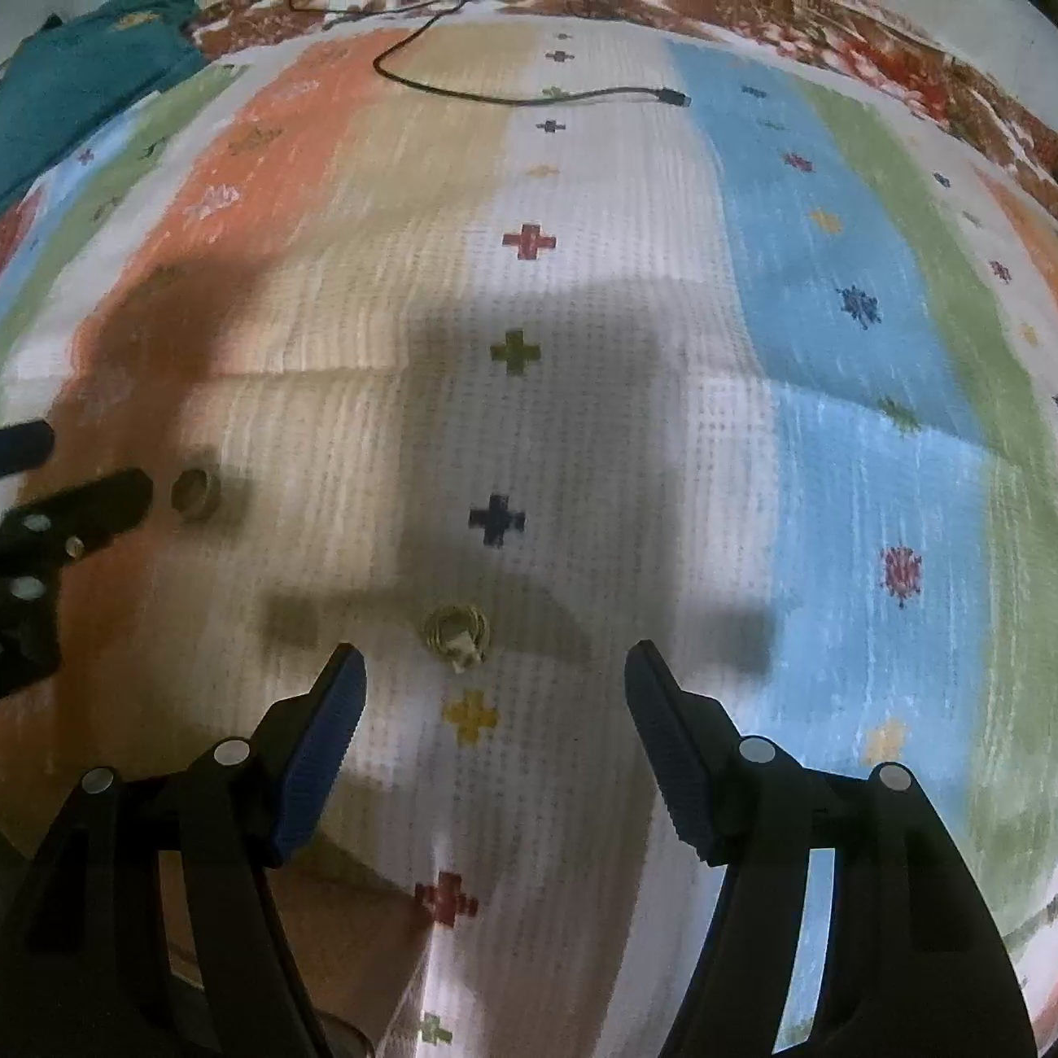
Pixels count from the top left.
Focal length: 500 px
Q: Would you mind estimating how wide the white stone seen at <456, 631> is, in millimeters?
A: Probably around 18 millimeters.
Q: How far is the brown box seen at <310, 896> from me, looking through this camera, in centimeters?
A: Looks like 11.5 centimeters.
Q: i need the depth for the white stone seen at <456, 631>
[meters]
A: 0.137 meters from the camera.
